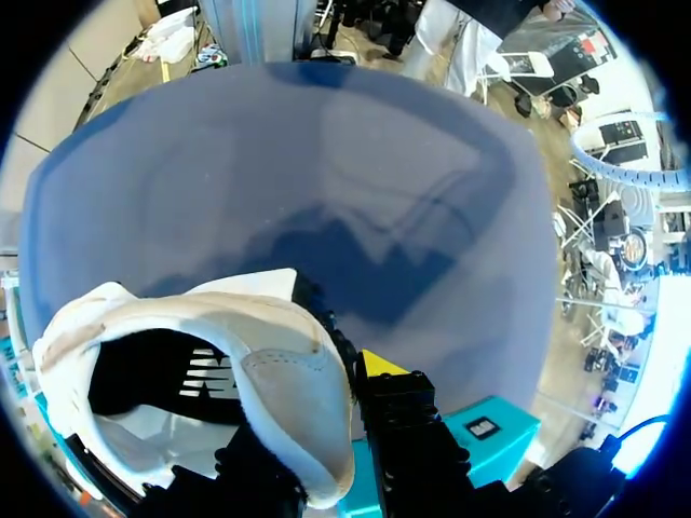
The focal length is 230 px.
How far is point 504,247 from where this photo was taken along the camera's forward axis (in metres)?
0.350

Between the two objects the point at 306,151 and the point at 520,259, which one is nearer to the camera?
the point at 306,151

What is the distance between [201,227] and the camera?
25.2cm

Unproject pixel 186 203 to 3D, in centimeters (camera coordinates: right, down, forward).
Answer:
(-21.2, -8.2, 24.6)

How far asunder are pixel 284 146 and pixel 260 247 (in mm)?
141

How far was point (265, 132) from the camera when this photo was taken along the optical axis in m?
0.266

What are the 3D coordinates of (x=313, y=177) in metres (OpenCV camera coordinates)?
(-0.039, -0.113, 0.281)

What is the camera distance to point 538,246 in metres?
0.378

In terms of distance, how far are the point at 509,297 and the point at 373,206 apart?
1.043 ft

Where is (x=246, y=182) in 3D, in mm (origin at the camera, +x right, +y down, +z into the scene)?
(-126, -105, 264)

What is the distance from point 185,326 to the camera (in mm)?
75

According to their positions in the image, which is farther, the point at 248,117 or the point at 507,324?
the point at 507,324

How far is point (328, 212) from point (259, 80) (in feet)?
0.848

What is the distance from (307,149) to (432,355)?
0.354 meters

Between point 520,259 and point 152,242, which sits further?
point 520,259

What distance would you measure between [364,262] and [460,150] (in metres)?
0.271

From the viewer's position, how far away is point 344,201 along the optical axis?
0.289 m

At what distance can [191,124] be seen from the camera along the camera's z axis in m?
0.241

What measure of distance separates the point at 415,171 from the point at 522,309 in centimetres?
35.8

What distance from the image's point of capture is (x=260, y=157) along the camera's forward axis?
0.873 feet

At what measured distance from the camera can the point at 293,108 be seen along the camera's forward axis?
27.3cm
